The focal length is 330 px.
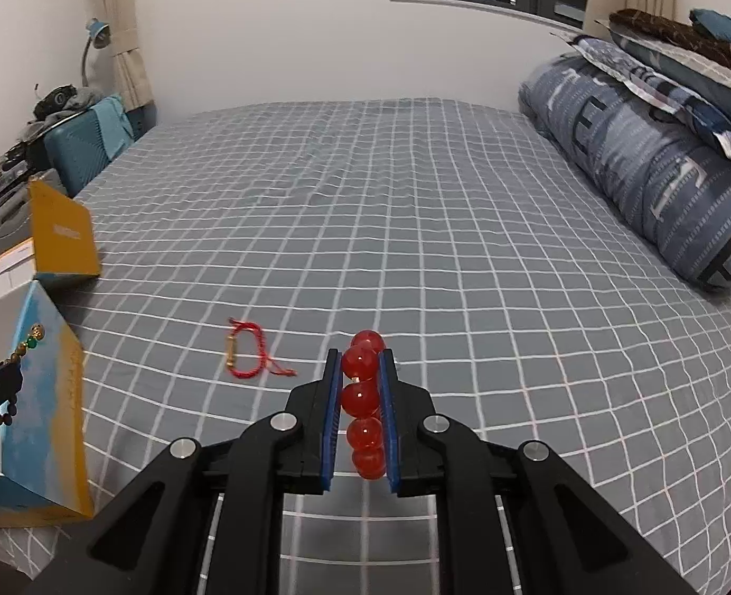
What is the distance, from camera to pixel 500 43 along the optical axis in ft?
2.526

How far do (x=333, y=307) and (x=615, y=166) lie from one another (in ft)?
2.158

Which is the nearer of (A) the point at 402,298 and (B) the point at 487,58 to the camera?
(A) the point at 402,298

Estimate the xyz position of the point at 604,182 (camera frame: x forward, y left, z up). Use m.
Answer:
(0.577, -0.563, 0.261)

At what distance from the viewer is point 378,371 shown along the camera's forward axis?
111mm

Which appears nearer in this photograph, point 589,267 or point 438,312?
point 438,312

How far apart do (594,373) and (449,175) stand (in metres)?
0.523

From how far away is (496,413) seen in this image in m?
0.266

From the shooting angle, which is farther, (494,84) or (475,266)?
(494,84)

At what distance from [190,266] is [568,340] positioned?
20.10 inches

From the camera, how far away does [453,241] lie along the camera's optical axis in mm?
478

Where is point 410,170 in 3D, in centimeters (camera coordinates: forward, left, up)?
(67.4, -10.0, 27.9)

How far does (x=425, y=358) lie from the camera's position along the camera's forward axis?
314 mm

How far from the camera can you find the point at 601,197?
0.618 meters

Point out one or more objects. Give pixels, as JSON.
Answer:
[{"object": "red bead bracelet", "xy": [363, 401]}]

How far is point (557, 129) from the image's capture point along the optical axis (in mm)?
720

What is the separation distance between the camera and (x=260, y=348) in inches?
12.41

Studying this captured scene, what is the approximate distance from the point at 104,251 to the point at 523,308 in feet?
2.317
